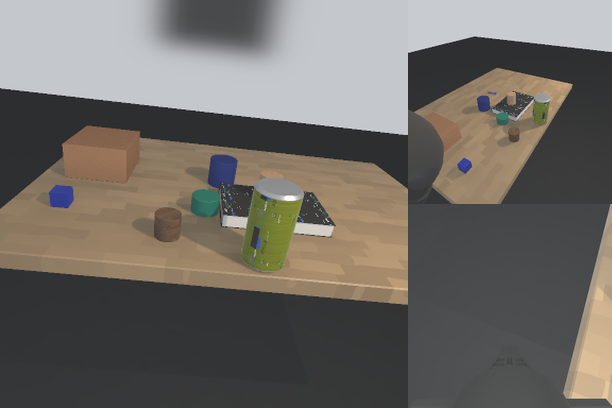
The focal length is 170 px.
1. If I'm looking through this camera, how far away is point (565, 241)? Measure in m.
approx. 1.198m
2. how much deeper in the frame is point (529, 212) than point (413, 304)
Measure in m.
approx. 0.290m
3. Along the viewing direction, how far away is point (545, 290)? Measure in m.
approx. 1.048m
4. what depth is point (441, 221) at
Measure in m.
approx. 1.302m
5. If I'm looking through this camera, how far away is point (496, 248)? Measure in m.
approx. 1.187m
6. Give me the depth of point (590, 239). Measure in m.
approx. 1.199m
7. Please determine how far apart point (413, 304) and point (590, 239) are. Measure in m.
approx. 1.283m
